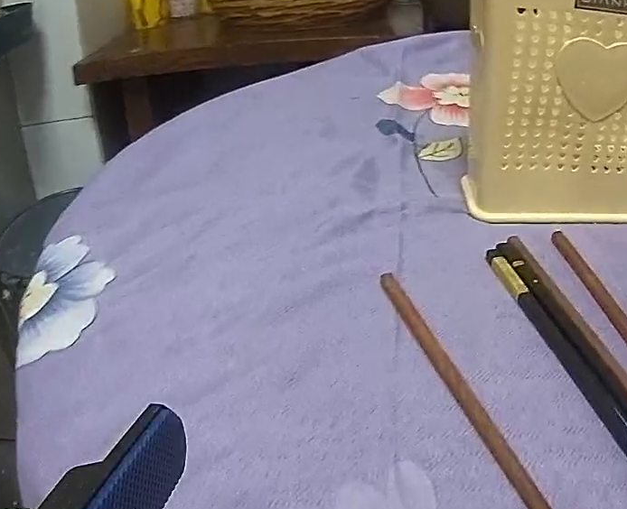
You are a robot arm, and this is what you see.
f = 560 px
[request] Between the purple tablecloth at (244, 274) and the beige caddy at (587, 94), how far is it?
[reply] Straight line: 21.4 cm.
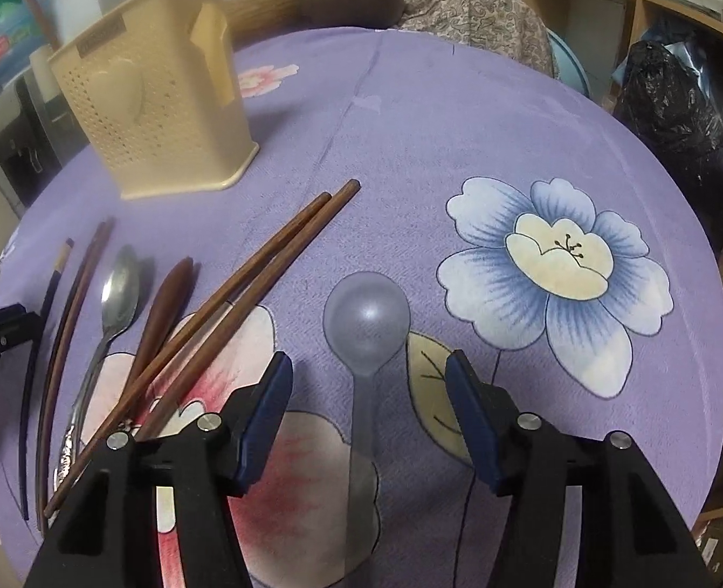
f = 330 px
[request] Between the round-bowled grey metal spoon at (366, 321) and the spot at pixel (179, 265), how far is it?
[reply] Straight line: 10.7 cm.
